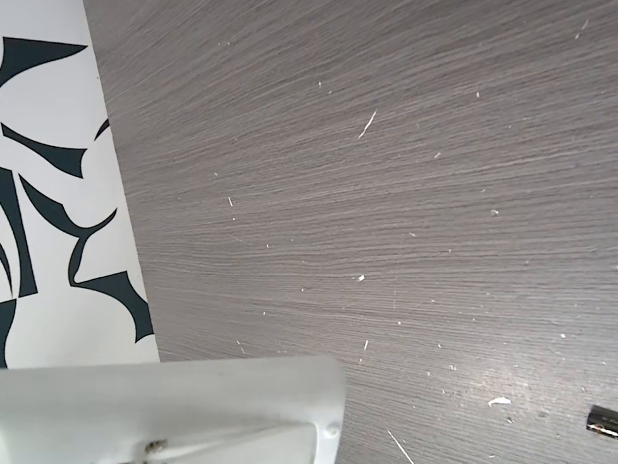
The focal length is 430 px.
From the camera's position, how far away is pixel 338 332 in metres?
0.394

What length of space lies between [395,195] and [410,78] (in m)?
0.078

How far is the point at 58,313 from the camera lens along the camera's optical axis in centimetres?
61.0

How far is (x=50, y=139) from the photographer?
2.025ft

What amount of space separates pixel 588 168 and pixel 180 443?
10.02 inches

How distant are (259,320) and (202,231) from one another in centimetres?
12.6

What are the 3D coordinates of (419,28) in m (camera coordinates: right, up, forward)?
(0.074, 0.127, 0.302)

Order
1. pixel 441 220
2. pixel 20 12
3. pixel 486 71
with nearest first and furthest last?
1. pixel 486 71
2. pixel 441 220
3. pixel 20 12

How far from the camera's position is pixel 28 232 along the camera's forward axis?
0.588 meters

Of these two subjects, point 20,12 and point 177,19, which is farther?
point 20,12

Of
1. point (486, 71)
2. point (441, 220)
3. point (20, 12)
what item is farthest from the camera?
point (20, 12)

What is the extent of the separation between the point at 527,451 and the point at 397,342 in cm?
11.5

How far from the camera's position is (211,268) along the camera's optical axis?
0.513m

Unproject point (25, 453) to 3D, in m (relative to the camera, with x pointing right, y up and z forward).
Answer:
(-0.064, -0.047, 0.090)

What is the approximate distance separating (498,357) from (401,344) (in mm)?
77

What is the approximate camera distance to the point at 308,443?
0.419 feet

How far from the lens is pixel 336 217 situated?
374 millimetres

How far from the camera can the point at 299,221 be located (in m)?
0.404

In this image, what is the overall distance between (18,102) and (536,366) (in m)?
0.685

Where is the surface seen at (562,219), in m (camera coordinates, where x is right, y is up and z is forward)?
(0.151, 0.005, 0.262)

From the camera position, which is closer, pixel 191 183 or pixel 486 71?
pixel 486 71

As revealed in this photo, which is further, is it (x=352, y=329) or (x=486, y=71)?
(x=352, y=329)

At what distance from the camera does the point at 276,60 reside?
0.390 metres
